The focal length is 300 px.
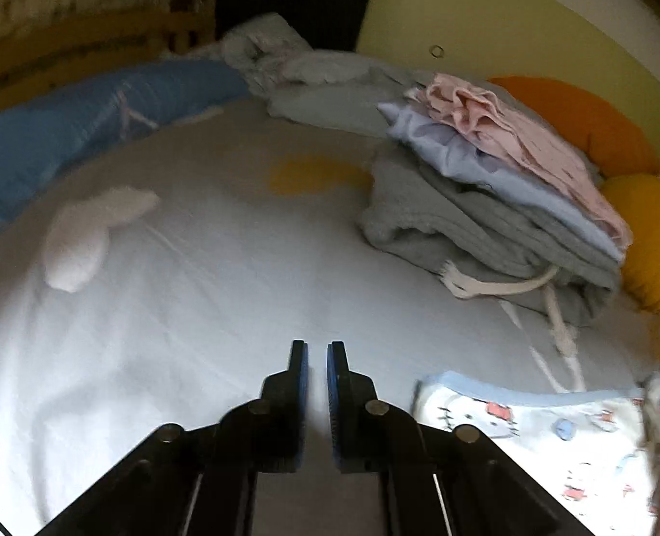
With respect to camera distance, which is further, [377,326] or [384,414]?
[377,326]

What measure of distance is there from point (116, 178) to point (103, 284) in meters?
0.169

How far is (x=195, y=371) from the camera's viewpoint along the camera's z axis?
13.1cm

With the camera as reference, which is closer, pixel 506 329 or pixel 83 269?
pixel 83 269

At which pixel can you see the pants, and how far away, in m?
[485, 201], 0.214 m

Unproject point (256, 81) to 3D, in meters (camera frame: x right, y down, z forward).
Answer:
(-0.163, -0.432, 0.570)

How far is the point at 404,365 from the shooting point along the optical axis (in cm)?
15.9

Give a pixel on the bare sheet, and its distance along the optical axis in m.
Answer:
(172, 312), 0.152 m

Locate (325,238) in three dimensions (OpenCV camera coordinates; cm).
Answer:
(-0.3, -2.4, 23.3)

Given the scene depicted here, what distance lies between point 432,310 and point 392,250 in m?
0.061

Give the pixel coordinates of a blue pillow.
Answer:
(51, 144)

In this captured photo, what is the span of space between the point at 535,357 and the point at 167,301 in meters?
0.263

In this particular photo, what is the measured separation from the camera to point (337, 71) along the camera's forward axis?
51.8cm

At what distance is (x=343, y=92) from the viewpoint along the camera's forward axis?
459 mm

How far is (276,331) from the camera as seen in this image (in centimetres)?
16.0

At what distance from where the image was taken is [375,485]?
0.107 m

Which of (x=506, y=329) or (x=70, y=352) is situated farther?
(x=506, y=329)

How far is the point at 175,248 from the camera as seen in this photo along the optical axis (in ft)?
0.626

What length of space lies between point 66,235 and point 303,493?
25.6cm

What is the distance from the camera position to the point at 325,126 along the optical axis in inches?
17.87
